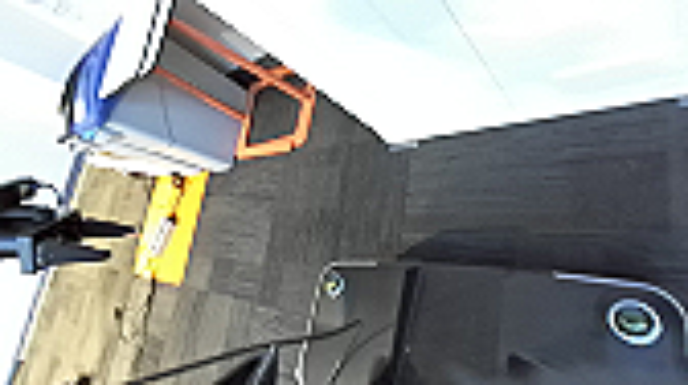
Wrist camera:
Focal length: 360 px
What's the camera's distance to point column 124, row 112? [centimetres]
133 centimetres
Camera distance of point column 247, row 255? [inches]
62 inches
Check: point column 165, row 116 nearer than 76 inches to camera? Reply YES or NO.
YES
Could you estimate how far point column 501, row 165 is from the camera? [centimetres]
96 centimetres
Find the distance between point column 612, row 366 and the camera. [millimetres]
492 millimetres
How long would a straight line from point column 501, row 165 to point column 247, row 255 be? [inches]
43 inches
